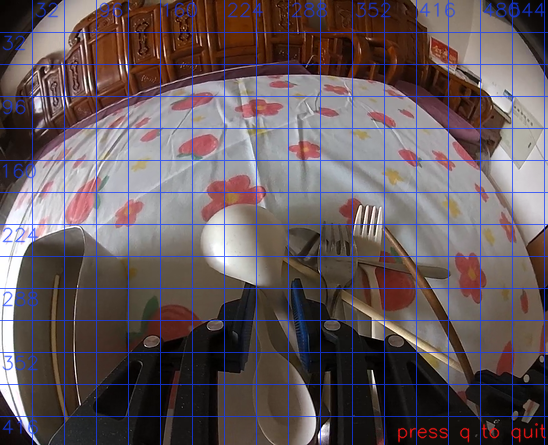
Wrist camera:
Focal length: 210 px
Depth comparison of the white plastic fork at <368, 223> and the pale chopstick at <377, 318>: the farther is the white plastic fork.
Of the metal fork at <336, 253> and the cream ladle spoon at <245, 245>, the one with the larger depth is the metal fork.
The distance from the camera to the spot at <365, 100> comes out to 31 cm.
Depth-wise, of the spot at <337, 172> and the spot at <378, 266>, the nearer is the spot at <378, 266>.
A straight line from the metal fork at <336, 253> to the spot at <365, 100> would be 34 cm long.
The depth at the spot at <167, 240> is 16 cm.
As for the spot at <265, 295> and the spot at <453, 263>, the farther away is the spot at <453, 263>.
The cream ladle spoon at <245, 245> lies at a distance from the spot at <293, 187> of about 9 cm.
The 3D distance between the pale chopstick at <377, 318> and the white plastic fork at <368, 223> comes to 7 cm.
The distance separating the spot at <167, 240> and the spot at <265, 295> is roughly 9 cm.
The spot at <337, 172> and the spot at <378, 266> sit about 10 cm from each other.
